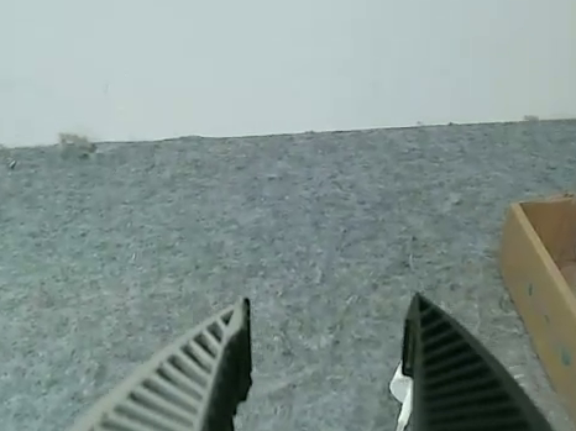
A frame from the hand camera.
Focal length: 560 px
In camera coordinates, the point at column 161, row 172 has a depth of 55 cm.
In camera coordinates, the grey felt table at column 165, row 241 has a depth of 48 cm.
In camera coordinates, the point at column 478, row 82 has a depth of 57 cm.
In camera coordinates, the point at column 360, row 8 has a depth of 54 cm.
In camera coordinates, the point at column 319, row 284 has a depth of 43 cm.
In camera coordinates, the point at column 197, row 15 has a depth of 55 cm.
